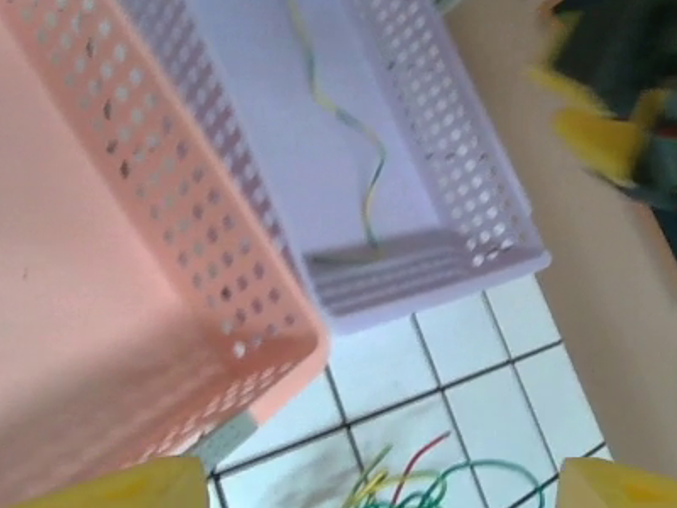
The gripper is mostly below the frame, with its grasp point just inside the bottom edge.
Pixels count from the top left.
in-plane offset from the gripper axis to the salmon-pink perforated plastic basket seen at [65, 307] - left 159 mm, down 107 mm
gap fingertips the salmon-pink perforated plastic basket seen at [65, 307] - 291 mm
